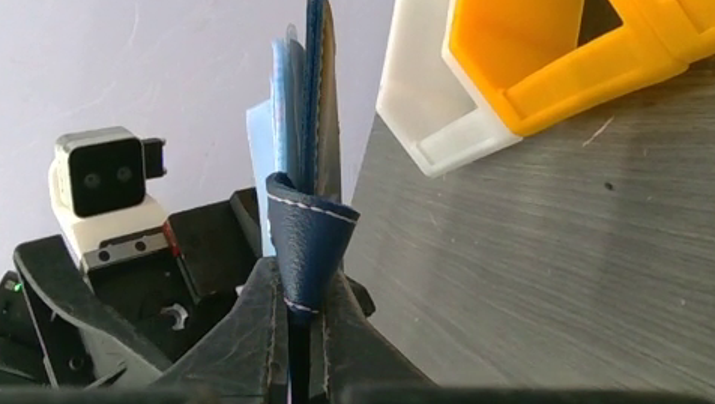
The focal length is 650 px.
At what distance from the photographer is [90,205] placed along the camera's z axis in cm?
32.6

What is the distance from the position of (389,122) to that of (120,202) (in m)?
0.21

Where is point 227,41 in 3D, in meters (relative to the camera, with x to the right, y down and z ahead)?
(-0.157, -0.193, 0.771)

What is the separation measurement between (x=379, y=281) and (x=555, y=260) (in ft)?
0.88

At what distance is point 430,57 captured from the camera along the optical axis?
492 mm

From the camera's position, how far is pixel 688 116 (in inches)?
11.74

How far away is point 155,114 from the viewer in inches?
29.96

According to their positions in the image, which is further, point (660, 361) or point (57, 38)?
point (57, 38)

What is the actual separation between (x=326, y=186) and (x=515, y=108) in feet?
0.84

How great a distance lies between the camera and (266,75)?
78.9 centimetres

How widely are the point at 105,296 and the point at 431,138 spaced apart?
0.807 ft

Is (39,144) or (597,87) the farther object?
(39,144)

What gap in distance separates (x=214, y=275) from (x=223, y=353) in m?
0.25

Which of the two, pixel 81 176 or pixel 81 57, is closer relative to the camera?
pixel 81 176

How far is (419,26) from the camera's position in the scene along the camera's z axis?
0.49 meters

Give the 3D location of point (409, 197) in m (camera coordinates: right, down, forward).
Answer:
(0.046, -0.004, 0.595)

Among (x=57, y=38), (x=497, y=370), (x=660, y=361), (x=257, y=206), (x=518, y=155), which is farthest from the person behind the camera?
(x=57, y=38)

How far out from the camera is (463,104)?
1.624ft

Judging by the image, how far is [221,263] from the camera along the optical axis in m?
0.34

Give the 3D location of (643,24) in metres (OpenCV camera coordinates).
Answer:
(0.114, -0.071, 0.267)

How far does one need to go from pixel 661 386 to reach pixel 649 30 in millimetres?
146

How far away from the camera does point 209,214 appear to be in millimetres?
354

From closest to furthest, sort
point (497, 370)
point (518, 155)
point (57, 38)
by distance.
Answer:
point (497, 370), point (518, 155), point (57, 38)
